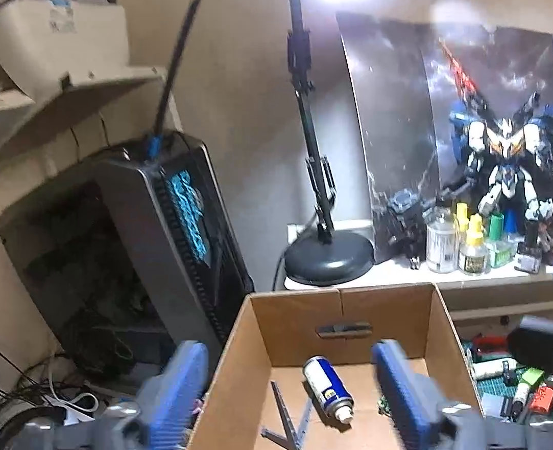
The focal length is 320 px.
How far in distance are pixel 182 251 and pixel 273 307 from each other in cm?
15.4

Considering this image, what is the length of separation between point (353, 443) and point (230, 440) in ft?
0.54

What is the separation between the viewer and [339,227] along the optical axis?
1.852ft

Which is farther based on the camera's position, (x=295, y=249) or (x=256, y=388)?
(x=295, y=249)

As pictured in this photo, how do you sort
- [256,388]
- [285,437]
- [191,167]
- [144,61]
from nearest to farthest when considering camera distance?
[285,437]
[256,388]
[191,167]
[144,61]

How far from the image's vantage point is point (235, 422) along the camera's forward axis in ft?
1.05

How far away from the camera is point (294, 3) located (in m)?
0.37

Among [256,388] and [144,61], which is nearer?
[256,388]

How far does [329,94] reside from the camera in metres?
0.51

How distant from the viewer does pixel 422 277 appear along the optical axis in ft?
1.38

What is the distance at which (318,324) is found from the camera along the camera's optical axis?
1.465 ft

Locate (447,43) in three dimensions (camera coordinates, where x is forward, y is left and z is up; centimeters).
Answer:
(41.3, -27.9, 31.8)

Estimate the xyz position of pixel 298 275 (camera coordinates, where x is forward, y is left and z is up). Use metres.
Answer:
(0.478, -0.034, -0.077)

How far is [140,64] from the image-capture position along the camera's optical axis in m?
0.50

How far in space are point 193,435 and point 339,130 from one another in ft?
1.64

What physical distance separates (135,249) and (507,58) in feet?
2.21

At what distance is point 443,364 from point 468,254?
0.16 metres

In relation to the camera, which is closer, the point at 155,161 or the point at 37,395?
the point at 155,161

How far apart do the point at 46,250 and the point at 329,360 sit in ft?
1.93

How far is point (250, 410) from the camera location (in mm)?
375

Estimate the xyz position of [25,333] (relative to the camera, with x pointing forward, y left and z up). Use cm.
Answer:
(60.2, 67.1, -25.6)

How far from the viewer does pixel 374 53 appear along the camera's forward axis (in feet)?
1.32

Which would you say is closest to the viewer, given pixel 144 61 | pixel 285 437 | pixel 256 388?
pixel 285 437
